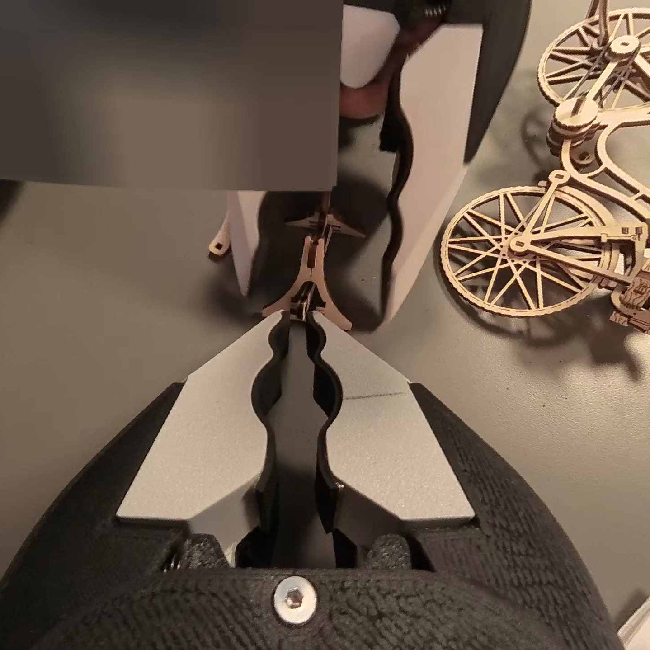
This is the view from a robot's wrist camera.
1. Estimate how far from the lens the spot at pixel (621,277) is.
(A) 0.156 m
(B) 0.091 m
(A) 0.156 m
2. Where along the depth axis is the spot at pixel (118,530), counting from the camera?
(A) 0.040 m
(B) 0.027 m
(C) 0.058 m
(C) 0.058 m
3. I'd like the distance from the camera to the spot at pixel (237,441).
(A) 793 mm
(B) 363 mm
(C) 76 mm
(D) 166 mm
(C) 76 mm
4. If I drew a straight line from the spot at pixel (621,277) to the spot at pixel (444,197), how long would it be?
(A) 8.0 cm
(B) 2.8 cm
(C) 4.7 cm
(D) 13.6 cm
(A) 8.0 cm
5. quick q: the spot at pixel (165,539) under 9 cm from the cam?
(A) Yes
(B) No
(A) Yes
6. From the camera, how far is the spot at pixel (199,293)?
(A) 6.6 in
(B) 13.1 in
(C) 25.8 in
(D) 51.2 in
(A) 6.6 in
